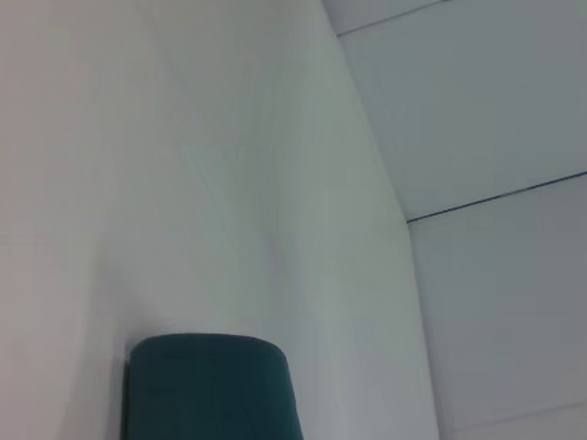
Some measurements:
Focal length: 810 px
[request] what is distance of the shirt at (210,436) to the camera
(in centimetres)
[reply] 27.5 cm.
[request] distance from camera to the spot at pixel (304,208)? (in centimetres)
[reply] 65.1 cm.
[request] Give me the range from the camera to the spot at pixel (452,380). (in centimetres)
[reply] 111.3 cm.
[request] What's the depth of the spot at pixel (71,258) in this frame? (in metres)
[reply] 0.286 m.
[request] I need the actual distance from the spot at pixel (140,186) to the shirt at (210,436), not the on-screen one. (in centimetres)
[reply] 12.7 cm.
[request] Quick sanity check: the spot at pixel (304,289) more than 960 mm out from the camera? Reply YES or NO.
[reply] NO.
